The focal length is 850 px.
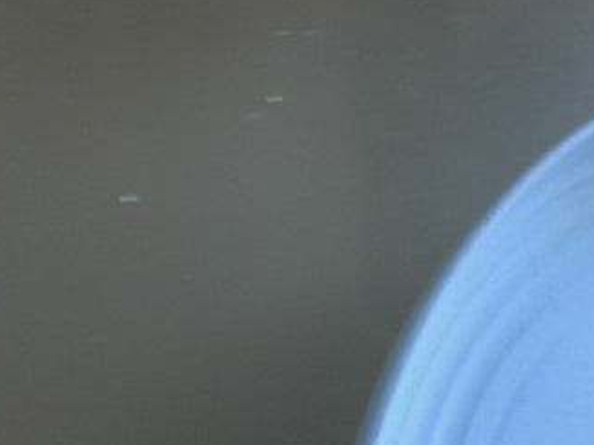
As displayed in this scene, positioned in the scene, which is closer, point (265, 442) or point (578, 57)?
point (265, 442)

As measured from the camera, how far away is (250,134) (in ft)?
0.892

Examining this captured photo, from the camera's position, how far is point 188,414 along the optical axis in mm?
264

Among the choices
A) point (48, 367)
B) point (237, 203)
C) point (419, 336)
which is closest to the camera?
point (419, 336)

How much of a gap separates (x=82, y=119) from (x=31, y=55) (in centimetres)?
2.4

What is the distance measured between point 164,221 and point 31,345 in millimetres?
54

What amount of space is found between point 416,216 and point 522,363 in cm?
10.3

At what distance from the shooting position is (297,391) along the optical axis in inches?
10.85

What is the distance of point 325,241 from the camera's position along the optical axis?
28.0 cm

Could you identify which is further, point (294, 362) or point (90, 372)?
point (294, 362)

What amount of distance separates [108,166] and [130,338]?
53 mm

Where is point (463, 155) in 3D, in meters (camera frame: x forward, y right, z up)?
(0.296, 0.058, 0.023)

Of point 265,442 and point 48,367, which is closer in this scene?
point 48,367

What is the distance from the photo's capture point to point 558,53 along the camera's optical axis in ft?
1.014

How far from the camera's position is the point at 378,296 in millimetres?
285

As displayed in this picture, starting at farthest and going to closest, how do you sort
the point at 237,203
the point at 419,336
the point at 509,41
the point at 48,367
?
the point at 509,41, the point at 237,203, the point at 48,367, the point at 419,336

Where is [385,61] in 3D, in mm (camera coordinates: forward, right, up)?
(287, 30, 55)

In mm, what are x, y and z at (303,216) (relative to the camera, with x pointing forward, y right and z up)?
(277, 2, 2)

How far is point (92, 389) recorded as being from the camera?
0.835 ft

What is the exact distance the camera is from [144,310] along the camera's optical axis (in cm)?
26.0

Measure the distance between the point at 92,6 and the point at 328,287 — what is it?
0.116 m

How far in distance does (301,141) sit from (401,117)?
37 mm

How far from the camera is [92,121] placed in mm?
256
